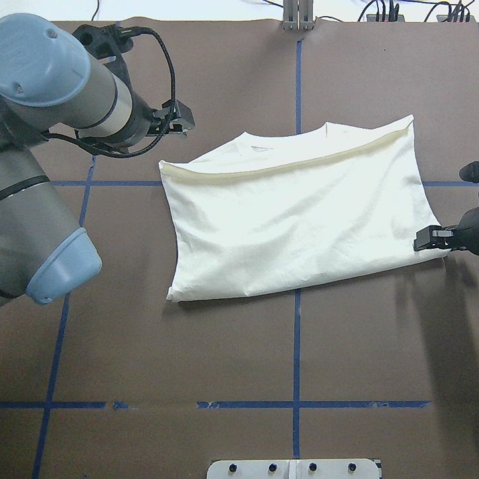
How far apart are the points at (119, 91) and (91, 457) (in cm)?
56.5
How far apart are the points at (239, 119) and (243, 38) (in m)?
0.21
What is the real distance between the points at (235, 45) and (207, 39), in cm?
6.5
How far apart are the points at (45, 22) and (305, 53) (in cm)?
69.4
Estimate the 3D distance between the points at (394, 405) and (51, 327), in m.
0.59
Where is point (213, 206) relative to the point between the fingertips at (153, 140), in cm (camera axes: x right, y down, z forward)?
6.1, 9.0, 14.8
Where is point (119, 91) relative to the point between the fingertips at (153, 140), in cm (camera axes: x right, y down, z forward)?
3.3, -0.9, -20.8
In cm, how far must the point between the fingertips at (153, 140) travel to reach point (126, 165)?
22.7
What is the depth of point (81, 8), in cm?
119.5
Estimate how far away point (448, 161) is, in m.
0.93
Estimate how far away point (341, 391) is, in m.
0.77
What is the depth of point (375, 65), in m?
1.00
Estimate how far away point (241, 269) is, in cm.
80.8
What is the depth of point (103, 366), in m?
0.77
